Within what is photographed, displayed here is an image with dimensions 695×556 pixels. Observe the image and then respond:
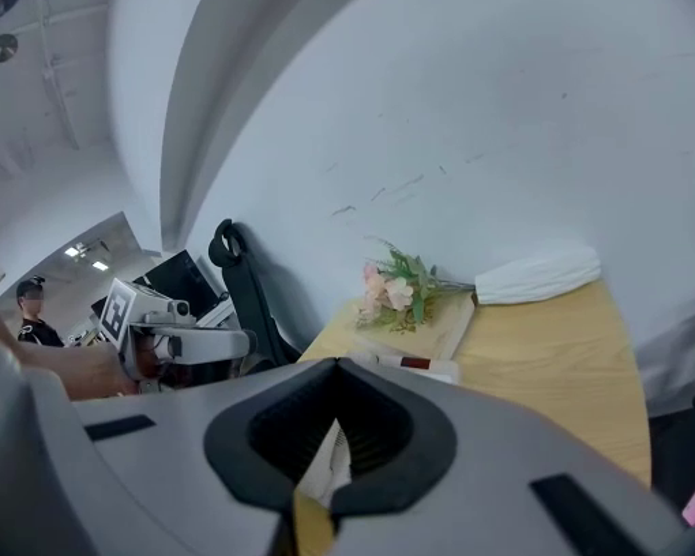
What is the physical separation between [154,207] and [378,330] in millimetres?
1639

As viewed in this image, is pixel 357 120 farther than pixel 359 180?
No

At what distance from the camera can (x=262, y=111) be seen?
421mm

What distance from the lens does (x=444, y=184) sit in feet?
1.061

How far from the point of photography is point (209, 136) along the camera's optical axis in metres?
0.597

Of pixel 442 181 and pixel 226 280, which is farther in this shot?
pixel 226 280

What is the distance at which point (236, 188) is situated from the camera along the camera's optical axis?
2.232 ft

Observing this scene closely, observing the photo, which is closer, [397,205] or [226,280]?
[397,205]

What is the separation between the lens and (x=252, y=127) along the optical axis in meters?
0.471

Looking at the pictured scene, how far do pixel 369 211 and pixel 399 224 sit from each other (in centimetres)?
7.4

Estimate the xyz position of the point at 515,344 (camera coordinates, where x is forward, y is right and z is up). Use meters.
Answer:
(0.259, 0.253, -0.104)

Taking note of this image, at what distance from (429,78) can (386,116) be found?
100mm

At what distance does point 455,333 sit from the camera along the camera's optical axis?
30.7 centimetres

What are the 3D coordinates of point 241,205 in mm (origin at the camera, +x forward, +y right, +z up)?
(720, -415, 281)

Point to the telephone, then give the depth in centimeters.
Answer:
(408, 363), 25.6 centimeters

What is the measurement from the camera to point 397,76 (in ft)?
0.815

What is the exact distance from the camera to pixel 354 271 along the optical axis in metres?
0.578

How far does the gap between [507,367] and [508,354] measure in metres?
0.021
